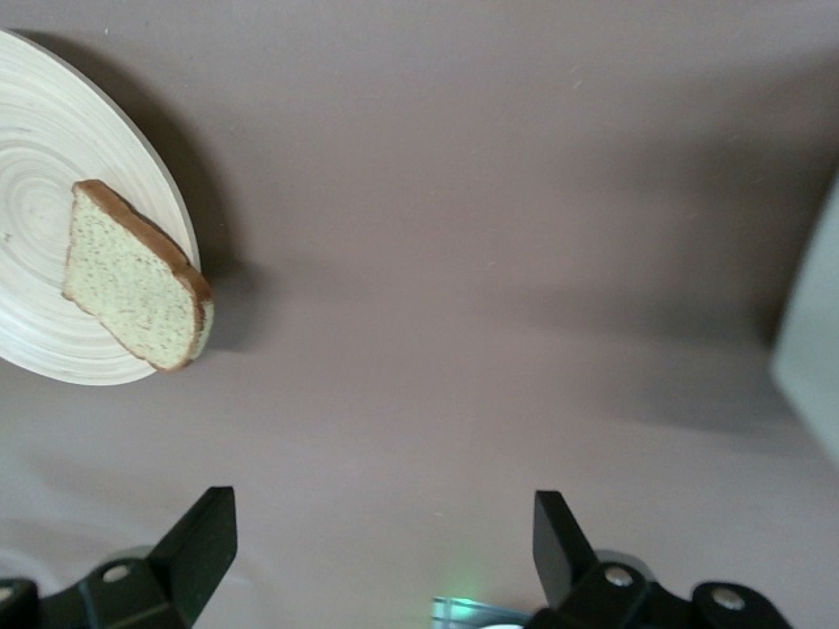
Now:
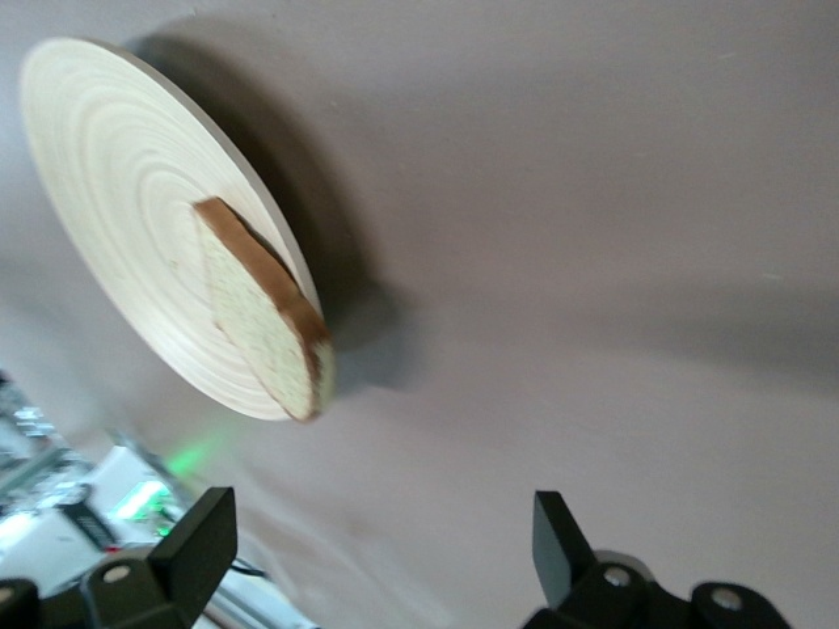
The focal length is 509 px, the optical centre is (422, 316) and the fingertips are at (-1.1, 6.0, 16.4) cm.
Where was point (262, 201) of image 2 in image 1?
[169, 185]
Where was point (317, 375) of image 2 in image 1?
[202, 326]
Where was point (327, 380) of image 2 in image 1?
[205, 332]
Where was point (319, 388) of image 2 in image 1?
[200, 338]
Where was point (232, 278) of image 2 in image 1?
[114, 249]
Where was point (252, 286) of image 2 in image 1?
[143, 254]
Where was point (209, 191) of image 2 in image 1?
[87, 174]
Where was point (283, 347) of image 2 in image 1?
[169, 305]
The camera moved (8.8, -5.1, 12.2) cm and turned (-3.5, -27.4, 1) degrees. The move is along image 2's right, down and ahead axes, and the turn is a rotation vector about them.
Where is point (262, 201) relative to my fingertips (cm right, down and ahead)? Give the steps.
In image 1: (169, 185)
Lens distortion: small
With the camera's turn undone = (169, 185) rotated by (3.5, 27.4, -1) degrees = (427, 169)
Shift in x = 427 - 262 = 165 px
Pixels from centre = 427 - 422 = 5 px
Depth = (focal length · move right - pixels from centre · move ahead) / shift = (509 · 8.8 - 5 · 12.2) / 165 = (4479.2 - 61) / 165 = 4418.2 / 165 = 26.8 cm
Right of the camera = (x - centre x) · depth / focal length = (262 - 422) · 26.8 / 509 = -8.4 cm
Down from the camera = (y - centre y) · depth / focal length = (201 - 316) · 26.8 / 509 = -6.1 cm
Offset = (right, down, depth) - fingertips = (-8.4, -6.1, 26.8) - (-1.1, 6.0, 16.4) = (-7.3, -12.1, 10.4) cm
Between the fingers? no
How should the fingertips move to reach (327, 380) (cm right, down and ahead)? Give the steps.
In image 1: (205, 332)
Lens distortion: small
With the camera's turn undone = (205, 332) rotated by (3.5, 27.4, -1) degrees = (460, 302)
Shift in x = 460 - 327 = 133 px
Pixels from centre = 460 - 422 = 38 px
Depth = (focal length · move right - pixels from centre · move ahead) / shift = (509 · 8.8 - 38 · 12.2) / 133 = (4479.2 - 463.6) / 133 = 4015.6 / 133 = 30.2 cm
Right of the camera = (x - centre x) · depth / focal length = (327 - 422) · 30.2 / 509 = -5.6 cm
Down from the camera = (y - centre y) · depth / focal length = (380 - 316) · 30.2 / 509 = 3.8 cm
Offset = (right, down, depth) - fingertips = (-5.6, 3.8, 30.2) - (-1.1, 6.0, 16.4) = (-4.5, -2.2, 13.8) cm
Between the fingers? no
